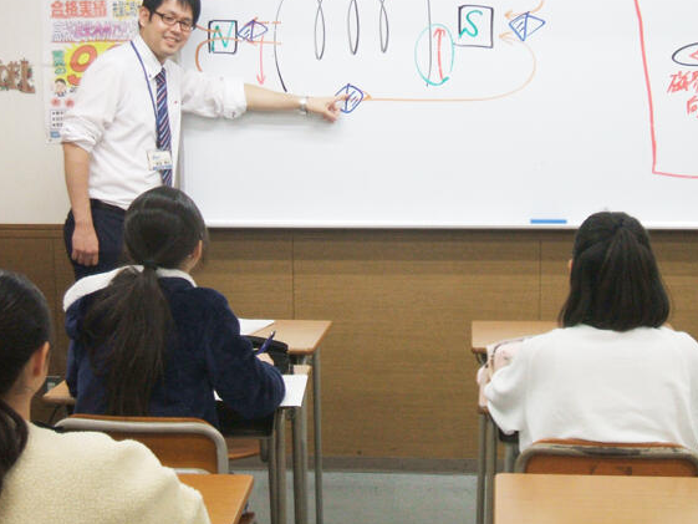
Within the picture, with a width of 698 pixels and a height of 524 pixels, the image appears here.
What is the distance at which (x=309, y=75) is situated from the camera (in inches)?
148

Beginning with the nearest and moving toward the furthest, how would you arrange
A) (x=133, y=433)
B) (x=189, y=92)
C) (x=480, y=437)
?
(x=133, y=433) → (x=480, y=437) → (x=189, y=92)

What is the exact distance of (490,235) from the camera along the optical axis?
384 cm

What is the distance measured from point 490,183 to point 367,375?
0.92 m

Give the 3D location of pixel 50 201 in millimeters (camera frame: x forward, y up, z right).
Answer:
(4013, 252, -1235)

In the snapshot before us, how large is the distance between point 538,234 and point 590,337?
68.1 inches

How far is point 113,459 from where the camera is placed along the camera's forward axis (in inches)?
52.2

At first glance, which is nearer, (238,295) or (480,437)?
(480,437)

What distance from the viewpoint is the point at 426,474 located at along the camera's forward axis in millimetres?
3984

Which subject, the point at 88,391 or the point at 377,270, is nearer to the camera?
the point at 88,391

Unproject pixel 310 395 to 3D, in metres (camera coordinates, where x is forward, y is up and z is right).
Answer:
(4.01, -0.55, -0.16)

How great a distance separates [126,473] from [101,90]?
2.38m

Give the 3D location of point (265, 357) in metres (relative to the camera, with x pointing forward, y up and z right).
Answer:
(2.64, -0.26, -0.23)

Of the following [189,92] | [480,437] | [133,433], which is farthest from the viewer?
[189,92]

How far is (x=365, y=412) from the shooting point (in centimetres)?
400

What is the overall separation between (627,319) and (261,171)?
2018 mm

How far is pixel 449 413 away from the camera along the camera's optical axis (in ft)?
13.0

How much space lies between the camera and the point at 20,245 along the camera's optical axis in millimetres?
4037

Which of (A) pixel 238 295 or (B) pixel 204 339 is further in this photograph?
(A) pixel 238 295

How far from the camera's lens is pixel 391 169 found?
380cm

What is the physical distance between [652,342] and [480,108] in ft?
5.90

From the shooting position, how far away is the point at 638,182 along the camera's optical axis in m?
3.73

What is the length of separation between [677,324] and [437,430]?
1.04m
